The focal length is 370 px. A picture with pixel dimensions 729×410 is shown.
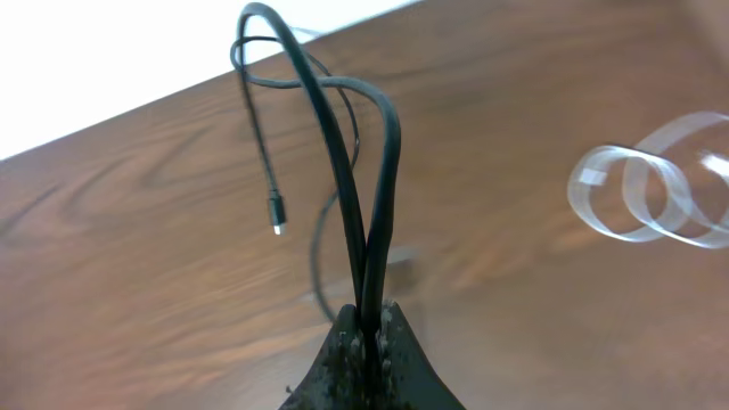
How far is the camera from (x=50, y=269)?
0.45 metres

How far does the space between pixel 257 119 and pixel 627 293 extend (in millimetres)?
457

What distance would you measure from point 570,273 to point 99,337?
0.53 metres

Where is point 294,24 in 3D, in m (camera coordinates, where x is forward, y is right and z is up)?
(0.448, -0.081, 0.218)

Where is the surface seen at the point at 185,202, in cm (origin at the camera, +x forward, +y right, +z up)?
(44.7, -21.4, 0.2)

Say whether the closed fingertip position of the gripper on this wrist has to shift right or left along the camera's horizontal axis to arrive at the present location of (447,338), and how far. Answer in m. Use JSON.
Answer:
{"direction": "right", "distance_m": 0.090}

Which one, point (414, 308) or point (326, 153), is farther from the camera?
point (326, 153)

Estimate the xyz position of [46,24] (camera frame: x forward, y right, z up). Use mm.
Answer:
(333, -286, 162)

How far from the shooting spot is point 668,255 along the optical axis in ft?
1.25

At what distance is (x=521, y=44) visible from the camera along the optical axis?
1.470 ft

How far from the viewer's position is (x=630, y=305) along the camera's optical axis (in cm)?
37.5

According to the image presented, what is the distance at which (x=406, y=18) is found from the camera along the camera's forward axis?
0.47 meters

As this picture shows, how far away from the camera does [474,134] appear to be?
43.0 centimetres

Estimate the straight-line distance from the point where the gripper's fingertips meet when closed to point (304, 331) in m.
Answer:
0.33

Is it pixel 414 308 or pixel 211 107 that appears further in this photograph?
pixel 211 107

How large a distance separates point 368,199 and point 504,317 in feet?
0.63

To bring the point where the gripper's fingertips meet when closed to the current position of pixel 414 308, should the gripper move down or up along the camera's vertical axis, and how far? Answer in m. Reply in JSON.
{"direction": "down", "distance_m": 0.077}

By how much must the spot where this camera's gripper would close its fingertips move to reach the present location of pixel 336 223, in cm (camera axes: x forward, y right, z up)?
(32.9, -2.8, 1.2)

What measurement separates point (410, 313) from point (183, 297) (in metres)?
0.26

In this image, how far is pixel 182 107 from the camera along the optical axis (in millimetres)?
474

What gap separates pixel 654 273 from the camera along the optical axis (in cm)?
37.9

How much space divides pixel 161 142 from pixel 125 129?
5.5cm

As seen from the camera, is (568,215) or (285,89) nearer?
(568,215)

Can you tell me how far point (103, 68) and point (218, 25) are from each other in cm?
13.6

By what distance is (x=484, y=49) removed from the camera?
17.77 inches
